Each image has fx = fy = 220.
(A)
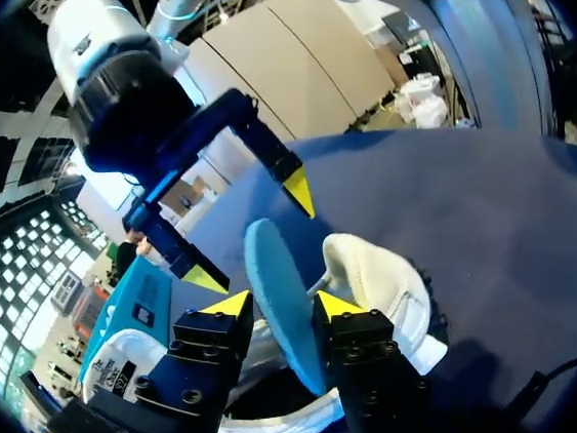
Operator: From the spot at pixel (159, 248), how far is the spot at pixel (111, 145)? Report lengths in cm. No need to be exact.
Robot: ~9 cm
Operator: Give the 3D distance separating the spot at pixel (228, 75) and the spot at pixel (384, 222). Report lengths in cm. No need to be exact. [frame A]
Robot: ~207 cm
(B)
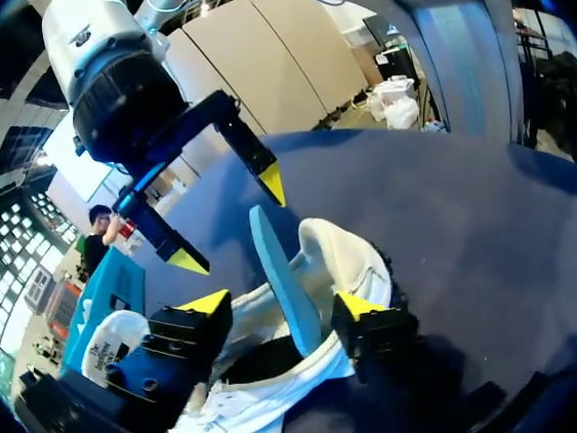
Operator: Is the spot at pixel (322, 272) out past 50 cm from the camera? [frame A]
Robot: No
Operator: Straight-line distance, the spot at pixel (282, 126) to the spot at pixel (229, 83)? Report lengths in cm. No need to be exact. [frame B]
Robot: ~74 cm
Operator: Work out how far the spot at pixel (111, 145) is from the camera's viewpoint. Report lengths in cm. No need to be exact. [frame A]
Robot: ~9 cm
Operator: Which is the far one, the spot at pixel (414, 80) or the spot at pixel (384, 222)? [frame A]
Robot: The spot at pixel (414, 80)
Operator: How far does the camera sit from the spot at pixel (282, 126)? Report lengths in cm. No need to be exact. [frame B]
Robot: ~220 cm
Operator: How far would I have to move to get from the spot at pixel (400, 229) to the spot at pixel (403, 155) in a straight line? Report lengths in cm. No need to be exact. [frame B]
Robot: ~14 cm
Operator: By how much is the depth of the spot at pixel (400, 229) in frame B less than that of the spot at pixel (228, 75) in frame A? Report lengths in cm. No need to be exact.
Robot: 145 cm
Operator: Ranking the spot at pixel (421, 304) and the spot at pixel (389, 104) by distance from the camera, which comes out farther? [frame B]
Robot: The spot at pixel (389, 104)
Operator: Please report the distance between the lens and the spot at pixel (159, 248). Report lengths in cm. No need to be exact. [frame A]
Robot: ~14 cm
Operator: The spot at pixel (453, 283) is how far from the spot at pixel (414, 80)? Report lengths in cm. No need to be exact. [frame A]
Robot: ~241 cm
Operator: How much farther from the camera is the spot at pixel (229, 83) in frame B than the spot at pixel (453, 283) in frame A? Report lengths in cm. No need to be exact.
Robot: 161 cm
